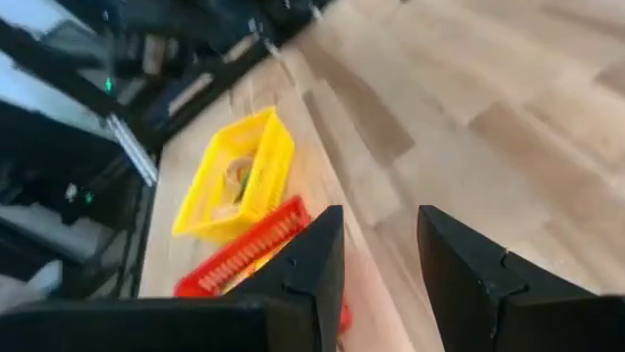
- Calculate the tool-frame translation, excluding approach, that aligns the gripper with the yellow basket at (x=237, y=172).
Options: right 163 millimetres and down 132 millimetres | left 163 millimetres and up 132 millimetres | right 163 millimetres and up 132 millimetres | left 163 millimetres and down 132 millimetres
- left 163 millimetres and down 132 millimetres
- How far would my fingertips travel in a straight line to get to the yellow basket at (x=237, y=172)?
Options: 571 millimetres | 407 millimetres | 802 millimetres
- 407 millimetres
